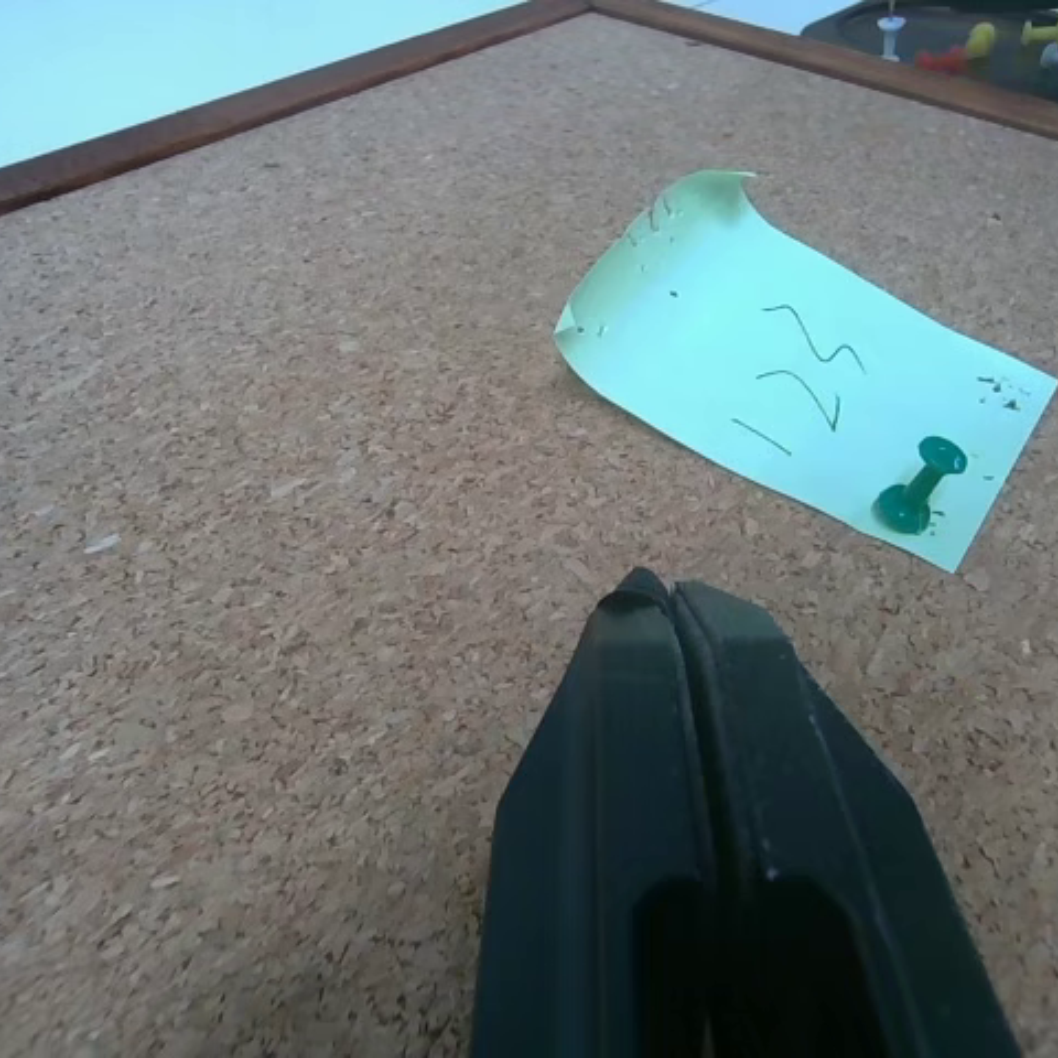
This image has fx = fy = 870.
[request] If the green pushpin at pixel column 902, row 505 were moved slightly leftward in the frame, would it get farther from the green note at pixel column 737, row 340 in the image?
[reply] no
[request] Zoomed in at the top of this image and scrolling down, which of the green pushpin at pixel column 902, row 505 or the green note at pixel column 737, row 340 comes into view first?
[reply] the green note
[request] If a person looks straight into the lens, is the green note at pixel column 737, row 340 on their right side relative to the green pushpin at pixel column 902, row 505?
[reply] yes
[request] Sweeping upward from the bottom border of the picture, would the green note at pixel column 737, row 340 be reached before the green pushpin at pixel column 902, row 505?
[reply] no
